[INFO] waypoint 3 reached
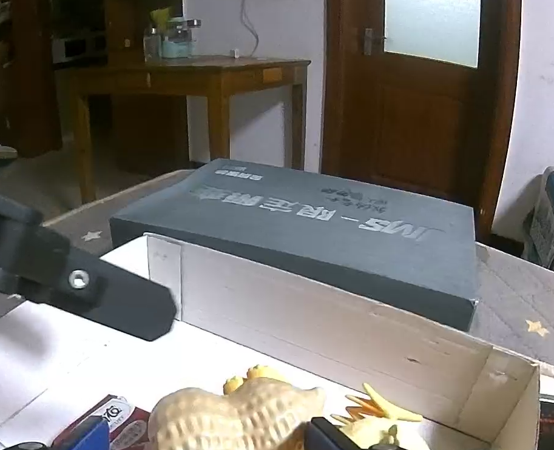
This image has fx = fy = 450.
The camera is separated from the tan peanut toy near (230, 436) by 0.4 ft.
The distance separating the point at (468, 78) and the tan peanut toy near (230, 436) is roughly 7.3 ft.
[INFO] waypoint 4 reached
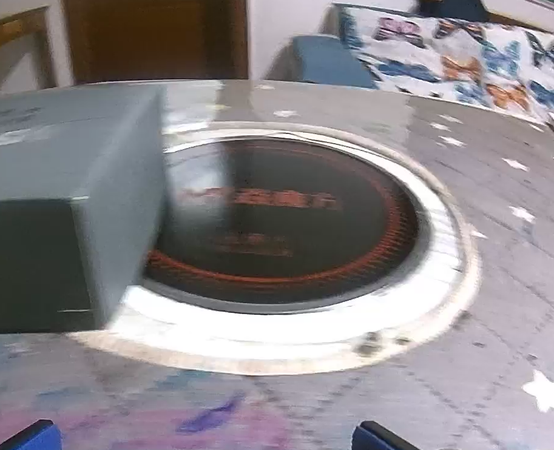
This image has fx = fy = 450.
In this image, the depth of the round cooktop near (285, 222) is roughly 1.0 ft.
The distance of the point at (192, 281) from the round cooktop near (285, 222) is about 0.3 ft.
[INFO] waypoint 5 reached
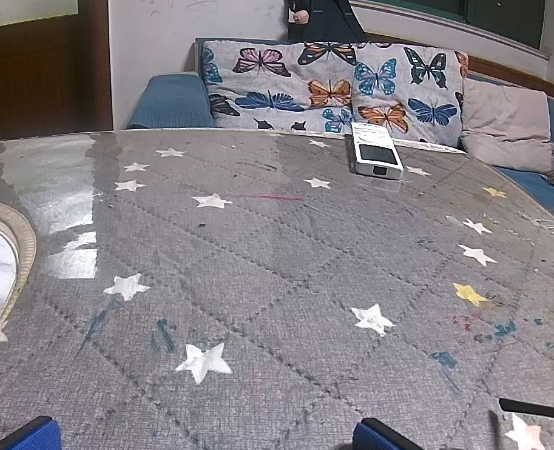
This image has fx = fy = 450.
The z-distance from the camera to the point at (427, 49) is 6.2 ft.
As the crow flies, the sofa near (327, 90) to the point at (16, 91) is 5.0 ft.
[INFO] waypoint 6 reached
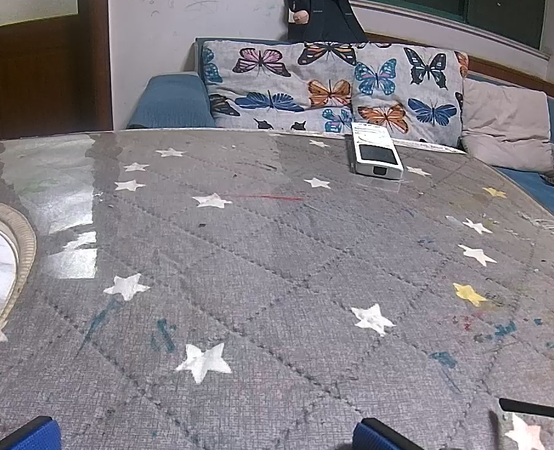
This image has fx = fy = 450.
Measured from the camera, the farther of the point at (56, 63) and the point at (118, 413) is the point at (56, 63).
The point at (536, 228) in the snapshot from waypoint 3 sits 4.9 ft from the camera.
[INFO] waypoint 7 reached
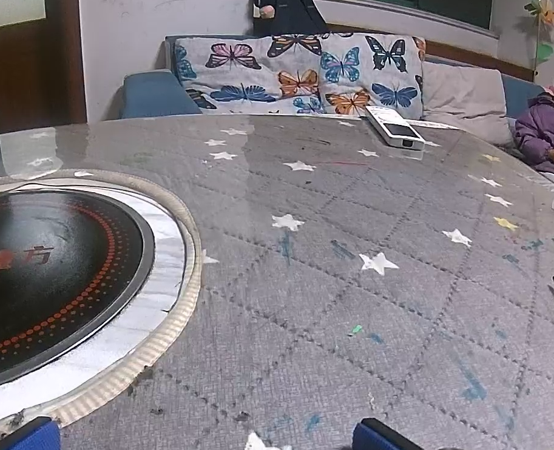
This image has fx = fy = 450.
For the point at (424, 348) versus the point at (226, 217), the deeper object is the point at (226, 217).
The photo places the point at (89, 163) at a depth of 1.3 ft.
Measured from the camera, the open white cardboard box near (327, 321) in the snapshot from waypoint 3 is 0.9 ft away.
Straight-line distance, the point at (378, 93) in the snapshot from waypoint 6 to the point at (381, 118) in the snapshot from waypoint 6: 0.4 ft.
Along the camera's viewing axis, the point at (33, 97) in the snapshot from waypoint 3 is 10.7 ft out.
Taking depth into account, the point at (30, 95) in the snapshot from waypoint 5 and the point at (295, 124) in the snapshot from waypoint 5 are 4.5 ft apart.
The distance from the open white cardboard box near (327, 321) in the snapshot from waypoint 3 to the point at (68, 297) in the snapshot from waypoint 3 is 0.6 ft.
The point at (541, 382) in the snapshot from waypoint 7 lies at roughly 0.6 ft from the camera.
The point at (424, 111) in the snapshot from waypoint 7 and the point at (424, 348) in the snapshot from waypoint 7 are 7.1 ft apart.
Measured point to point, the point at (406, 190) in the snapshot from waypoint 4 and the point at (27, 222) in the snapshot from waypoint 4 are 0.9 ft apart.
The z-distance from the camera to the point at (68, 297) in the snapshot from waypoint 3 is 0.4 ft.
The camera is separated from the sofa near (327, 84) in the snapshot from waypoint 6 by 5.9 ft.
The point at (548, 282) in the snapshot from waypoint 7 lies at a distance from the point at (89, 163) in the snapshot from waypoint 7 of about 1.3 ft.
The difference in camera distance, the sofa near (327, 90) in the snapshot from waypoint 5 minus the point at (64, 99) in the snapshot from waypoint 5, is -0.9 ft.
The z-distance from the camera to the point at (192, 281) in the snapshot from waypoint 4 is 0.8 ft.
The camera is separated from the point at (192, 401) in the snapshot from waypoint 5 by 0.5 ft.
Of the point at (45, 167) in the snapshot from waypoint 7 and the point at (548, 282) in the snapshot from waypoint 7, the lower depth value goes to the point at (548, 282) in the snapshot from waypoint 7.
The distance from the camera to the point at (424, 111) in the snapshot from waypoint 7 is 7.1 ft.
